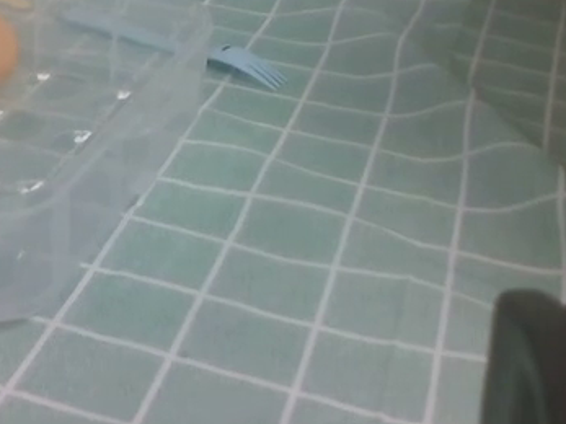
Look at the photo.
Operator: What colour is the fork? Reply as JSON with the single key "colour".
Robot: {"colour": "light blue"}
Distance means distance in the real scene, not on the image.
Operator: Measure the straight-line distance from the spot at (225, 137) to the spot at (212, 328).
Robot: About 0.149 m
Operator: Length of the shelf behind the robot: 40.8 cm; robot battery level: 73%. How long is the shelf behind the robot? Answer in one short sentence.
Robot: The shelf behind the robot is 40.8 cm long.
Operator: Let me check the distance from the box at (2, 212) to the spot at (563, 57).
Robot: About 0.434 m
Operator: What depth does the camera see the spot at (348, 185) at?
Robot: About 0.480 m
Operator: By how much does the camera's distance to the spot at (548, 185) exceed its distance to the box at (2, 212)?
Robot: About 0.148 m
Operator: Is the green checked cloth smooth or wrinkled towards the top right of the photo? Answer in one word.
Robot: Wrinkled
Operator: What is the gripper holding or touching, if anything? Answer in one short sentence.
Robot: The gripper doesn't appear to be holding or touching anything in view.
